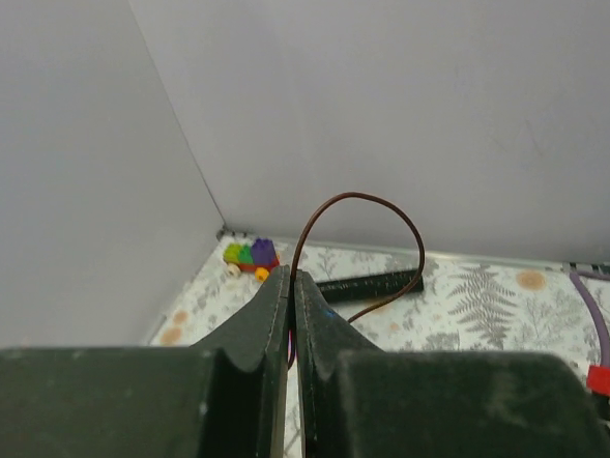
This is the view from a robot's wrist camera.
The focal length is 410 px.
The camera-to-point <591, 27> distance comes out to 0.458m.
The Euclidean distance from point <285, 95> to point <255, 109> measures 0.064m.
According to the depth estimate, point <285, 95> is 0.643m from the camera.
